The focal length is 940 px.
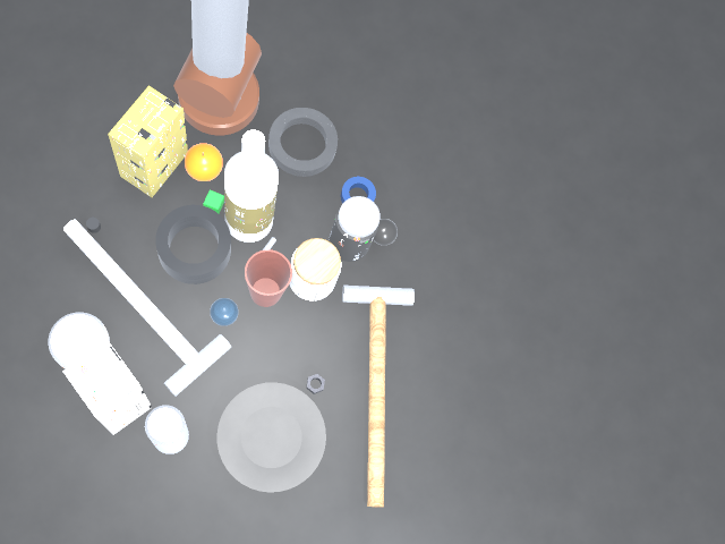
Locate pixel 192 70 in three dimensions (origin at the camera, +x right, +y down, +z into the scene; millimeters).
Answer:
(-253, -298, 1383)

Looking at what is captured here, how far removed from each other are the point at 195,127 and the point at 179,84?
112mm

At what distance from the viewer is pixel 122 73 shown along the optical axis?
1.523m

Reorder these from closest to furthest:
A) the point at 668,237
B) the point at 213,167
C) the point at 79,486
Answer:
the point at 79,486
the point at 213,167
the point at 668,237

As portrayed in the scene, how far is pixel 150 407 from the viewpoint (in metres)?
1.366

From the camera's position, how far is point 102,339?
4.466ft

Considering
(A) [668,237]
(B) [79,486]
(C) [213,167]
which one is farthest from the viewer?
(A) [668,237]

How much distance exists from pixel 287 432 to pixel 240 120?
19.59 inches

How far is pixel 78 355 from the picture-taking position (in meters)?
1.350

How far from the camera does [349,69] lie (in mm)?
1580

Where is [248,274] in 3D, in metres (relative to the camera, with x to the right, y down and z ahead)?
(-0.168, 0.004, 1.376)

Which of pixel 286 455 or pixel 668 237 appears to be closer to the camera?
pixel 286 455

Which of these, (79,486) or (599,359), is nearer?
(79,486)

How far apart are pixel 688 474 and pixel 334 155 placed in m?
0.750

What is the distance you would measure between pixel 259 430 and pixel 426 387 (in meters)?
0.263

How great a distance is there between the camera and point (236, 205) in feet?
4.362

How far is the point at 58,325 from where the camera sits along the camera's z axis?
1358mm

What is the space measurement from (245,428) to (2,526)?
0.362 meters

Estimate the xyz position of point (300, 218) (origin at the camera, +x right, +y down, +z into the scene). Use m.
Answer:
(-0.099, -0.086, 1.493)

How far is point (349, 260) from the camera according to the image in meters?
1.469

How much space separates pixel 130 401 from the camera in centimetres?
124.0

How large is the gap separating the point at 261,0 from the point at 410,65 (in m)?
0.278
